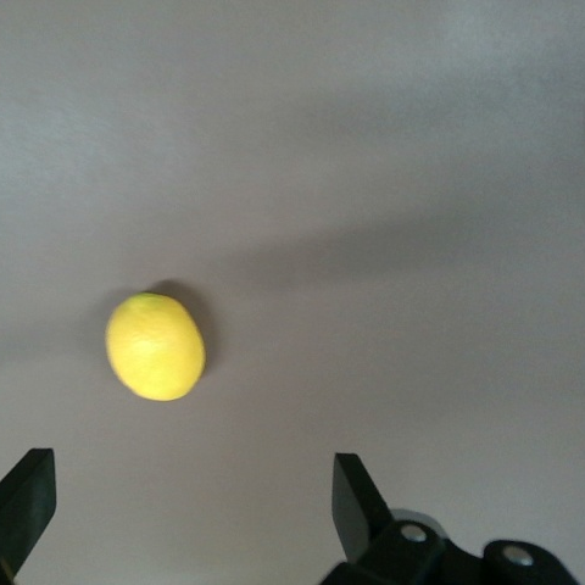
Operator: How far are the tips of the gripper jaws from the lemon @ (154, 338) in meters? Leave out the unit.
Robot: 0.177
